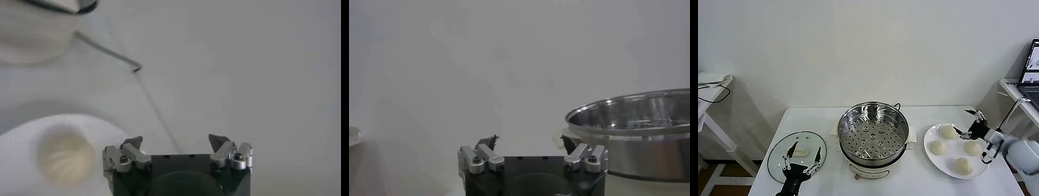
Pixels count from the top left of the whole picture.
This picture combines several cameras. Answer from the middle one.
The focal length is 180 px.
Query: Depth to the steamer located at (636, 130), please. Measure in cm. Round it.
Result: approx. 24 cm
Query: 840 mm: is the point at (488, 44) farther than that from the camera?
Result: no
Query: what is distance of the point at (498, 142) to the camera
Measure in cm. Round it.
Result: approx. 64 cm
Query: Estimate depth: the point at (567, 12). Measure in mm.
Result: approx. 624 mm
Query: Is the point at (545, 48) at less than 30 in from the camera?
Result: yes
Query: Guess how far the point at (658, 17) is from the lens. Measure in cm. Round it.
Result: approx. 65 cm
